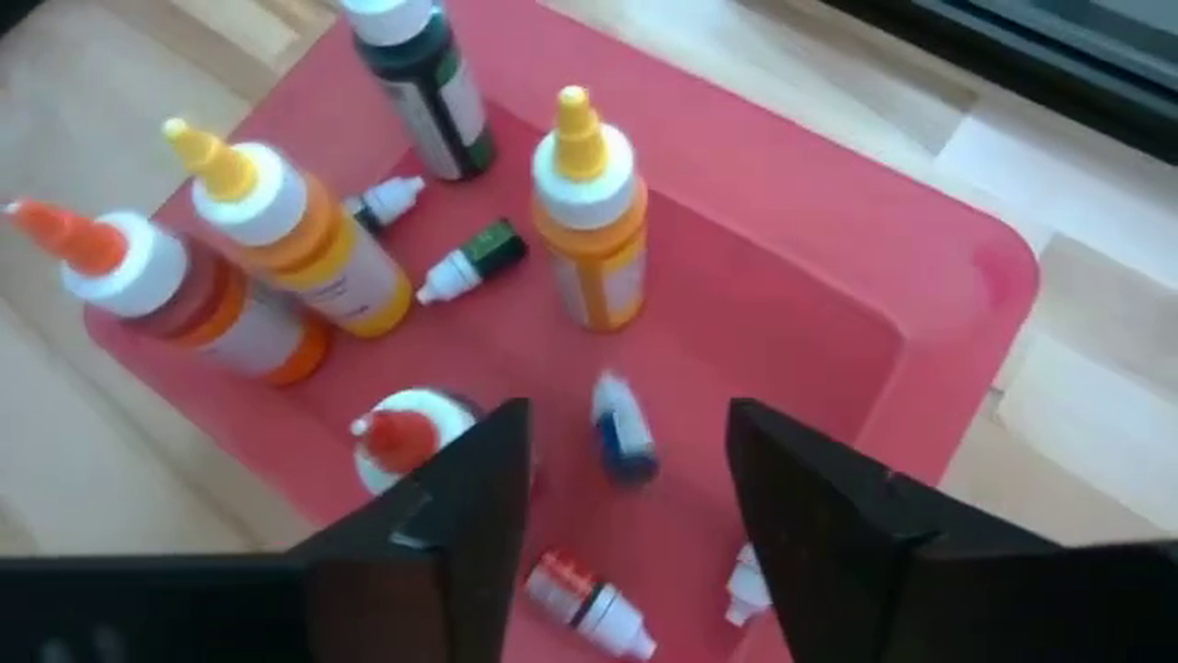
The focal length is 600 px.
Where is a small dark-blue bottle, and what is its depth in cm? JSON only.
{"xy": [623, 433], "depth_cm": 21.9}
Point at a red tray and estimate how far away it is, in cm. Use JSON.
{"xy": [958, 277], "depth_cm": 20.7}
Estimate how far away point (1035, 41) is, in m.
0.252
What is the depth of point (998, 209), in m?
0.248
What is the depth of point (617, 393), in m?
0.231
